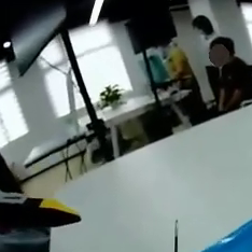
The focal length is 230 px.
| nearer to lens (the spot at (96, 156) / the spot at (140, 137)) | The spot at (96, 156) |
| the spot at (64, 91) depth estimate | 14.0 ft |
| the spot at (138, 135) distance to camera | 10.0 ft |
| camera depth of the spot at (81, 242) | 1.2 ft |
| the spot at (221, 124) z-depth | 2.4 ft |
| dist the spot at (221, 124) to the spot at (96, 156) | 5.8 ft |
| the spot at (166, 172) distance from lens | 1.7 ft |
